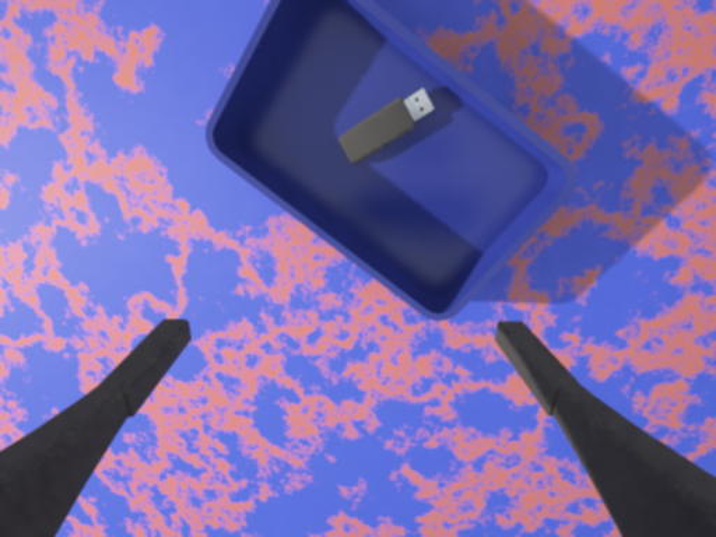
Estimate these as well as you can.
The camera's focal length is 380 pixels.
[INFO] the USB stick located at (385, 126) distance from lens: 199 mm
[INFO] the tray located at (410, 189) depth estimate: 215 mm
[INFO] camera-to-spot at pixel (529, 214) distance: 196 mm
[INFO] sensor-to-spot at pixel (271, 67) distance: 208 mm
